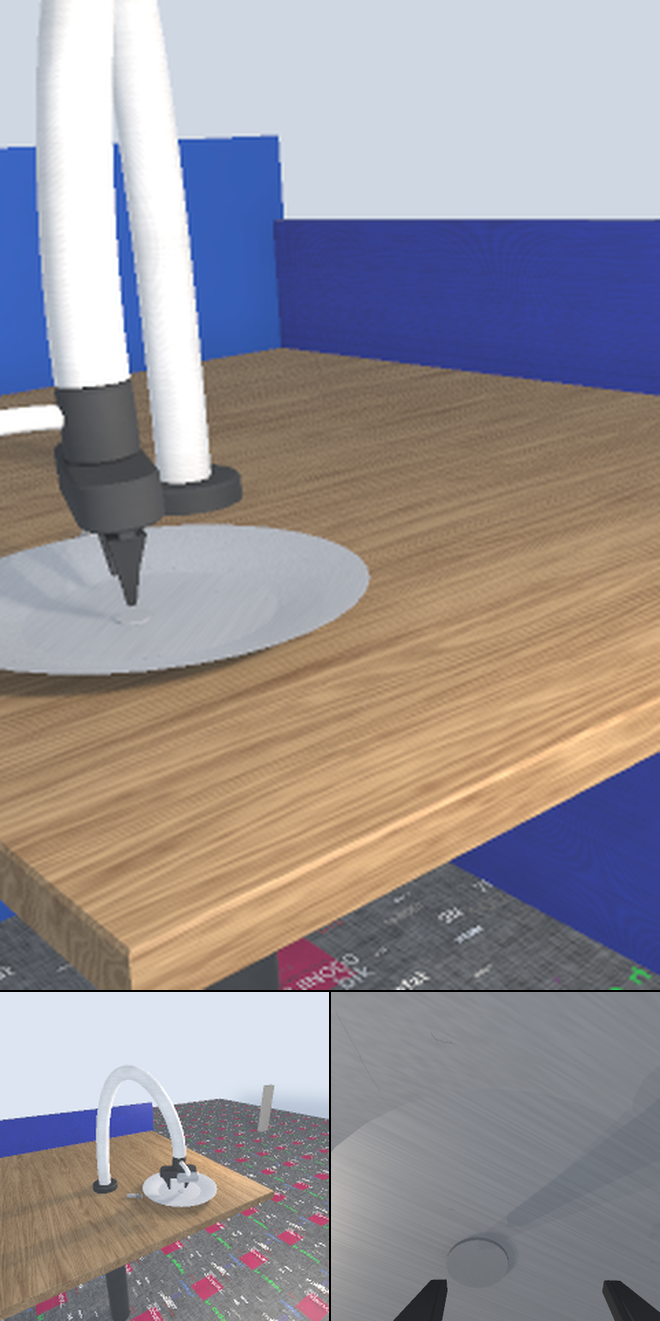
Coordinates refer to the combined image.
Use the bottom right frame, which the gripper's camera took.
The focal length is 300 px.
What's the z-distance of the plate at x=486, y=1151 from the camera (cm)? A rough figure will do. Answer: 9 cm
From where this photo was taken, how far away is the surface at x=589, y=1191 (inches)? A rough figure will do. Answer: 4 in
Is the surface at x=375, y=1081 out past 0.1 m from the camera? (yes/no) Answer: no
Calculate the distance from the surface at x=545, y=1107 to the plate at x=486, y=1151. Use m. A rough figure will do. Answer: 0.02 m
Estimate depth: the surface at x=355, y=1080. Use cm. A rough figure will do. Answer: 8 cm
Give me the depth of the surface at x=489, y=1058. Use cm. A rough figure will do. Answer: 8 cm
